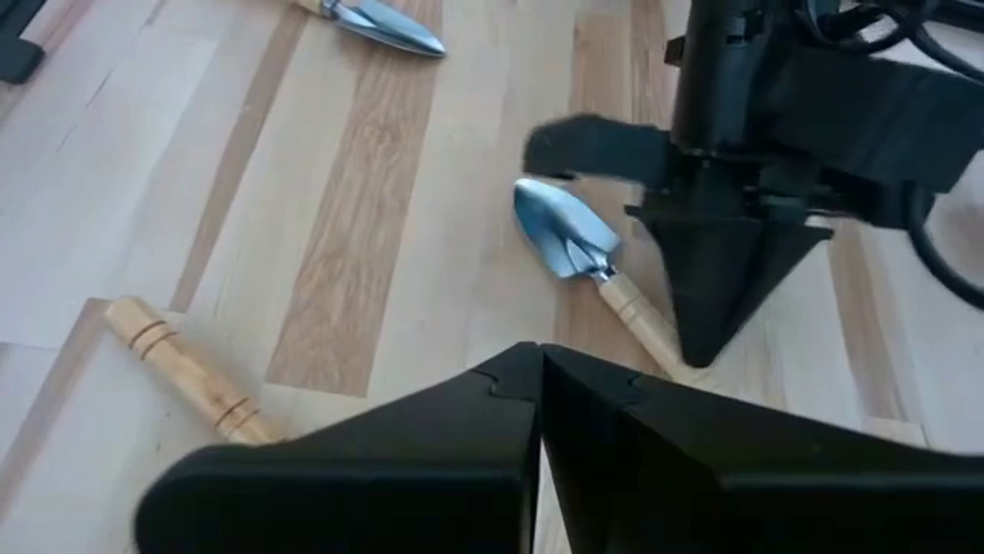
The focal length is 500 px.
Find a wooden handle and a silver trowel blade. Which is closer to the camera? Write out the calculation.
Wooden handle: at (231, 410), depth ≈ 20.4 cm
Silver trowel blade: at (575, 243), depth ≈ 27.6 cm
Comparison: 20.4 < 27.6
Closer to the camera: wooden handle
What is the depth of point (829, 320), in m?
0.294
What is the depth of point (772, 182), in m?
0.196
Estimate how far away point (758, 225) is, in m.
0.202
